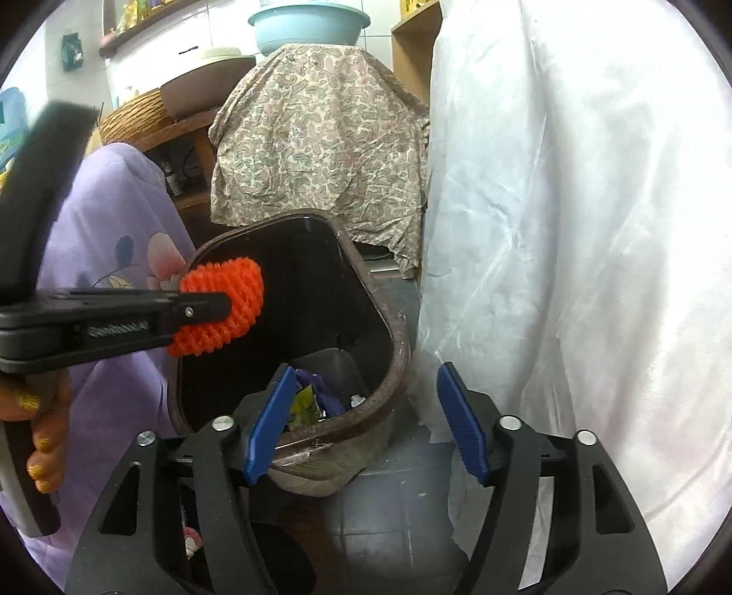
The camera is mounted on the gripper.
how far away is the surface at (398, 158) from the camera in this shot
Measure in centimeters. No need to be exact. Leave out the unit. 66
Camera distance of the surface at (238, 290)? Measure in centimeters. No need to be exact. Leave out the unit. 17
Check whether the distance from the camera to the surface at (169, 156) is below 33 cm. no
